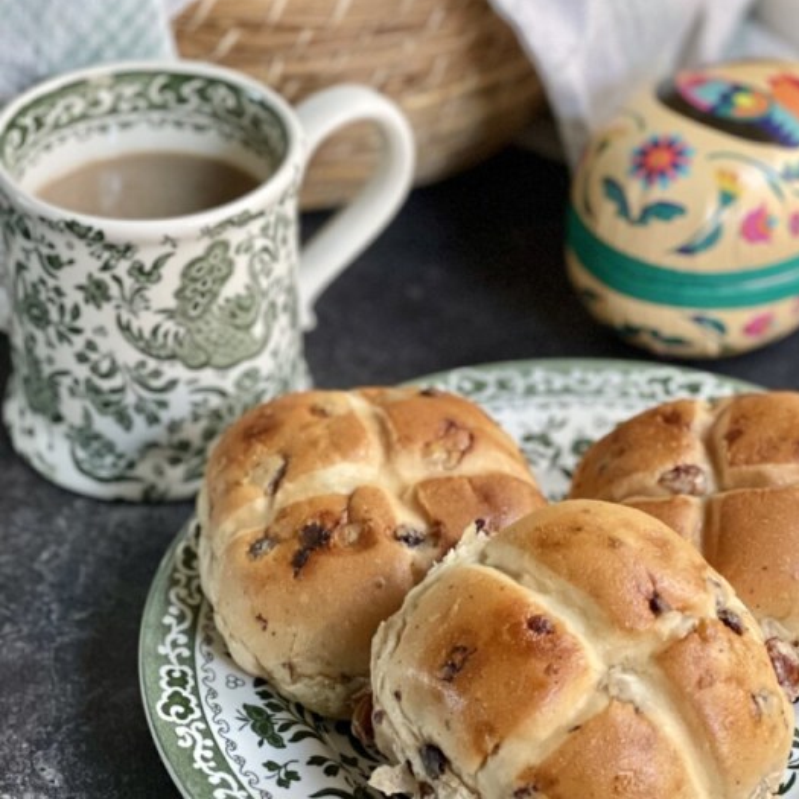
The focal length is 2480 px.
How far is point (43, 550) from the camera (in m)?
0.696
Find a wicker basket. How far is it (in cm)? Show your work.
Position in the image: (384, 55)
Opposite edges: (177, 19), (542, 104)
Apparent size = sqrt((542 - 177)**2 + (104 - 19)**2) = 375 px
Real size ~ 11.7 cm
Distance from the camera = focal length * real size / apparent size = 2480 * 11.7 / 375 = 77.4 cm
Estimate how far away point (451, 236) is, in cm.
83.4
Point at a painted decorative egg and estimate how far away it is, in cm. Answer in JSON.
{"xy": [722, 207], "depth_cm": 73.0}
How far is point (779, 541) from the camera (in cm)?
61.5
